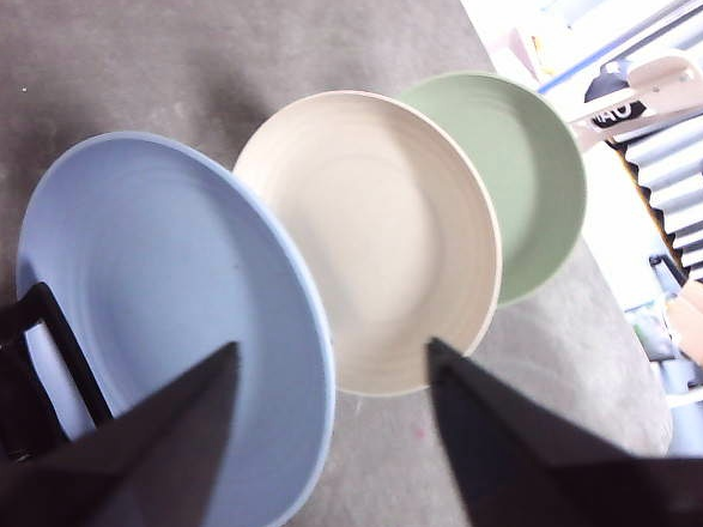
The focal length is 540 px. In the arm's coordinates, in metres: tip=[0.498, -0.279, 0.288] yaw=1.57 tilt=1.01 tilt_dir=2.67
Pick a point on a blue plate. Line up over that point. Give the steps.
Blue plate: pixel (170, 307)
Spot straight below the gripper: (69, 482)
Gap right in the picture ≈ 0.010 m
Gap up in the picture ≈ 0.074 m
Picture right, in the arm's axes = (cos(yaw), sin(yaw)) = (cos(1.57), sin(1.57)) = (0.001, 1.000)
Picture up, in the arm's axes = (-sin(yaw), cos(yaw)) = (-1.000, 0.001)
Move = gap right × picture right + gap up × picture up = 0.010 × (0.001, 1.000) + 0.074 × (-1.000, 0.001) = (-0.074, 0.010) m
New position = tip + move = (0.498, -0.279) + (-0.074, 0.010) = (0.424, -0.269) m
Length of the move = √((-0.074)² + 0.010²) = 0.075 m
Lined up to begin with (within 0.02 m)? 0.075 ≥ 0.02, so no
